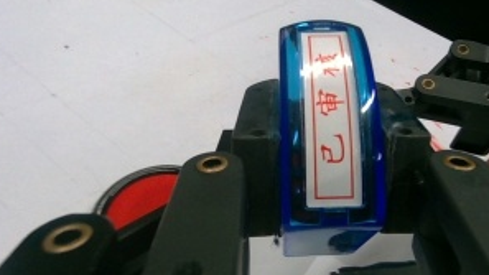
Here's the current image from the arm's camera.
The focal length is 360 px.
- distance camera to the blue translucent stamp: 87 millimetres
- grip width for the blue translucent stamp: 25 millimetres
- the blue translucent stamp major axis length: 65 millimetres
